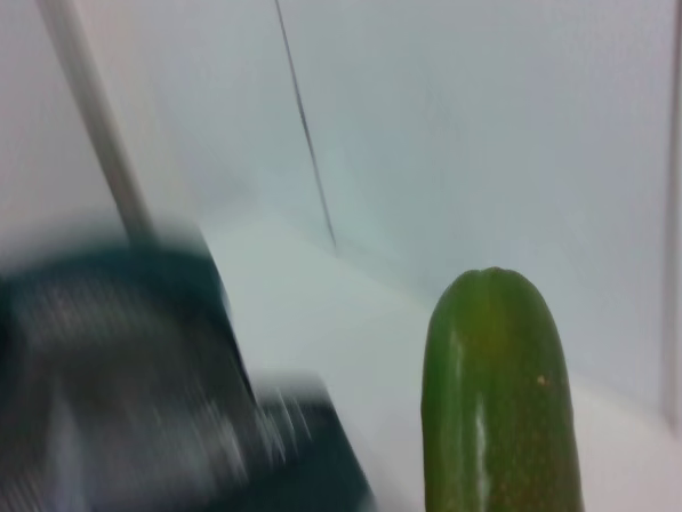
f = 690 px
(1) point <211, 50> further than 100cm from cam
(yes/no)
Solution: no
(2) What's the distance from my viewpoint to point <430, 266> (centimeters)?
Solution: about 57.7cm
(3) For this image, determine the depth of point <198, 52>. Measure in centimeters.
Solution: about 73.3cm
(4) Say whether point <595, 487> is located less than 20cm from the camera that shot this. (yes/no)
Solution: no
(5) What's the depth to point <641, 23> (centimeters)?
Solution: about 33.7cm
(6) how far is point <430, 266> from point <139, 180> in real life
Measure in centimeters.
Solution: about 76.7cm
